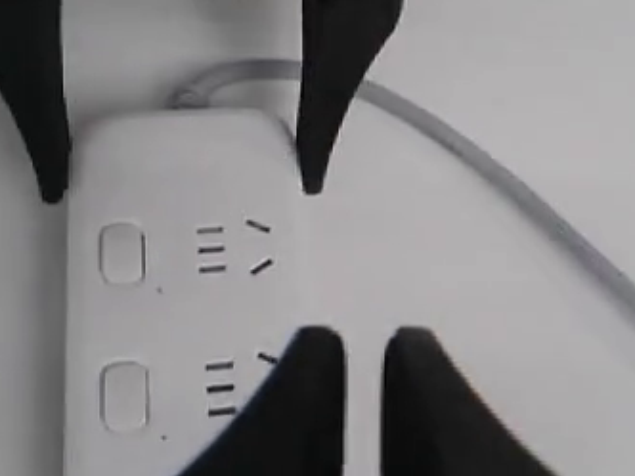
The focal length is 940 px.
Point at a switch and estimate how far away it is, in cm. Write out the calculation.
Location: (127, 381)
Opposite edges: (124, 362), (124, 432)
Size in the image = 432 − 362 = 70 px
Actual size ≈ 1.9 cm
Depth = focal length × actual size ÷ size in the image = 940 × 1.9 ÷ 70 = 25.5 cm
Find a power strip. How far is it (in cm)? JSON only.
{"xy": [186, 199], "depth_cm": 29.2}
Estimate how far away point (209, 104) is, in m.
0.341
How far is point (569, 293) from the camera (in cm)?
32.9
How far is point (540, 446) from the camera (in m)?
0.087
